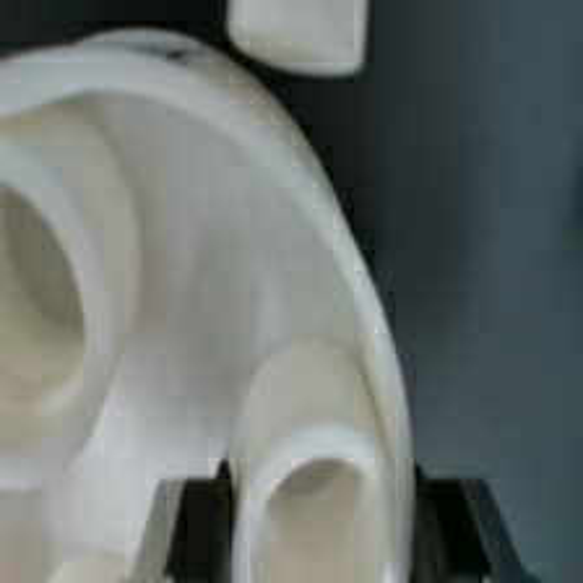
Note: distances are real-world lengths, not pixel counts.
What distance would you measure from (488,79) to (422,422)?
5.0 cm

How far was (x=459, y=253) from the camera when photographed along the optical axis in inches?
3.94

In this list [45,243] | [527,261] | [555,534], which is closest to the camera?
[45,243]

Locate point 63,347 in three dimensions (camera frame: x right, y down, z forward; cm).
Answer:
(-4.6, 0.7, 8.2)

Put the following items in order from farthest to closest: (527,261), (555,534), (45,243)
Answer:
(555,534), (527,261), (45,243)

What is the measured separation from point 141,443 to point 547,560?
0.389 ft

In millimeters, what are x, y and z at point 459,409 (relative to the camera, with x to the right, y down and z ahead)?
(44, 18, 110)

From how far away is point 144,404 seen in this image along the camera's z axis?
0.090 metres

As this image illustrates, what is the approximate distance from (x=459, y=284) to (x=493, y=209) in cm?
1.3

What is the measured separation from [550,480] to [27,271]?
0.442 ft

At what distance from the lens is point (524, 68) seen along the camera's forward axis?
0.303ft

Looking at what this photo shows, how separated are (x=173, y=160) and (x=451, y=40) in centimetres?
6.0

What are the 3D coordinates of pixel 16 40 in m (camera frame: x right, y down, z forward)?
(-0.055, -0.027, 0.081)

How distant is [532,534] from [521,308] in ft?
0.142

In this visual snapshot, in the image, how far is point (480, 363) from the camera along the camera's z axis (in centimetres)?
10.7

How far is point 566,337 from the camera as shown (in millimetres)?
108

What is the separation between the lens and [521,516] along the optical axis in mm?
120

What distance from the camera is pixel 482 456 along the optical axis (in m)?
0.114

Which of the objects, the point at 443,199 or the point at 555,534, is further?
the point at 555,534

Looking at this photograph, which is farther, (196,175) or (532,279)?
(532,279)

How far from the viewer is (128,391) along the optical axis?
8.9cm

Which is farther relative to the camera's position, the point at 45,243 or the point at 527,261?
the point at 527,261

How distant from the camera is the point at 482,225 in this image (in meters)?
0.099
